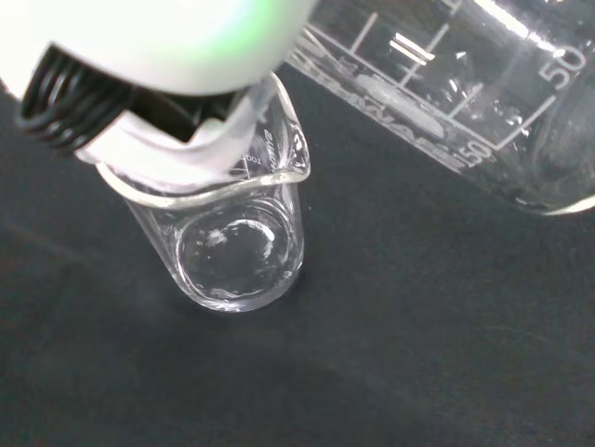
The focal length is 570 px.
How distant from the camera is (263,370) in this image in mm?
244

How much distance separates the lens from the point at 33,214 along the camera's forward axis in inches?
11.47

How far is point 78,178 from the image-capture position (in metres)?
0.302

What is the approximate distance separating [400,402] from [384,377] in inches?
0.46

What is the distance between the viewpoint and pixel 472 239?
0.896 ft

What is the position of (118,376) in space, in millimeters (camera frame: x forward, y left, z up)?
(246, 78, -65)

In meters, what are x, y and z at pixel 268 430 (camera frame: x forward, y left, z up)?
(0.231, 0.013, -0.084)

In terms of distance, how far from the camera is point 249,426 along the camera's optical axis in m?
0.233

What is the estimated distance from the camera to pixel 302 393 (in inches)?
9.38

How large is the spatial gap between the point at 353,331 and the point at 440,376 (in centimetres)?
4.0

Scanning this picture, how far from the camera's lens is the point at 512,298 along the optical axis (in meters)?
0.257

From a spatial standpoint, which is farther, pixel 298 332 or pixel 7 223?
pixel 7 223

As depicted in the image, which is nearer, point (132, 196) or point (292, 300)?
point (132, 196)

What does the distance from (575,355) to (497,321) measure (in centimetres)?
3.3

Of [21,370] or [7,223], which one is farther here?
[7,223]

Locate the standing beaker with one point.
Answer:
[232,242]

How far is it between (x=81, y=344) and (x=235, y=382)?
0.236 ft

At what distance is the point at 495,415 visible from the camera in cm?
23.1
